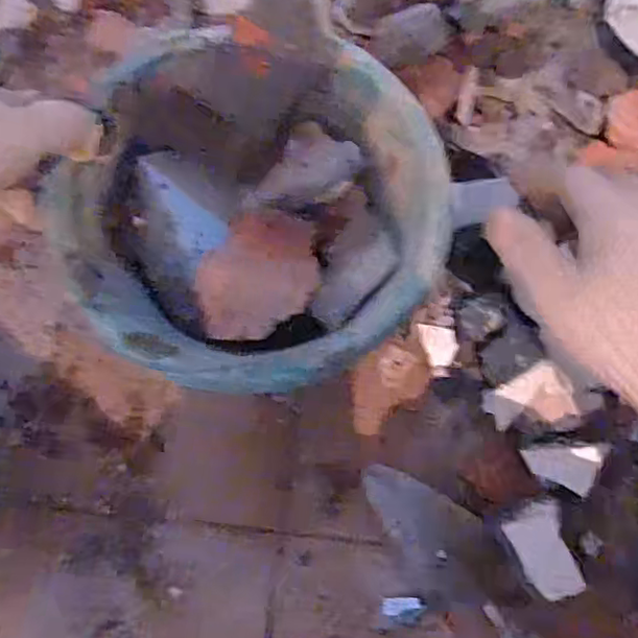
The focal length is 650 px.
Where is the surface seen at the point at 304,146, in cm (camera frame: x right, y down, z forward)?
(-1.1, -12.7, 47.4)

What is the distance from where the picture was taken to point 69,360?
0.58 m

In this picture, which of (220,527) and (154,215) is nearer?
(154,215)

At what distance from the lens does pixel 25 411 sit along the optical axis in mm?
572

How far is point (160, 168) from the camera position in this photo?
47.2 cm

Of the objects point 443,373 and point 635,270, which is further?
point 443,373

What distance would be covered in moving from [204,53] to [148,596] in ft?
1.38

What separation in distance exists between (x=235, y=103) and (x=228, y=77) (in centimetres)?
1.8

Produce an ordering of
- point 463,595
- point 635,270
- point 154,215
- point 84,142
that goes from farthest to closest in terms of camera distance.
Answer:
1. point 463,595
2. point 154,215
3. point 84,142
4. point 635,270

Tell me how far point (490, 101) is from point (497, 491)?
343mm

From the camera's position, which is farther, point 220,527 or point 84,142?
point 220,527

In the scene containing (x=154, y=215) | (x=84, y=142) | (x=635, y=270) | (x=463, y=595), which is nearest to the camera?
(x=635, y=270)

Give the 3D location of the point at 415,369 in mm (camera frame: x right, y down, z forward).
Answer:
(85, 44, 576)

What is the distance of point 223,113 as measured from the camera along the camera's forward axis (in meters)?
0.46

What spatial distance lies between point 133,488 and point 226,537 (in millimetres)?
89

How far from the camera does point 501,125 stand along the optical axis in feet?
1.93

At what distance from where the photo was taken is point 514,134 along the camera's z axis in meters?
0.59

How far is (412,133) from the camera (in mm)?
455

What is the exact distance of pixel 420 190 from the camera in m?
0.46

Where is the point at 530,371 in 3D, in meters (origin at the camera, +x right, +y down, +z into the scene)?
(0.174, 0.042, 0.533)

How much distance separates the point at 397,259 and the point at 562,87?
25.5cm

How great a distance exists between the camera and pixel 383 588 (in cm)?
54.0

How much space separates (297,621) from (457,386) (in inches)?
9.26
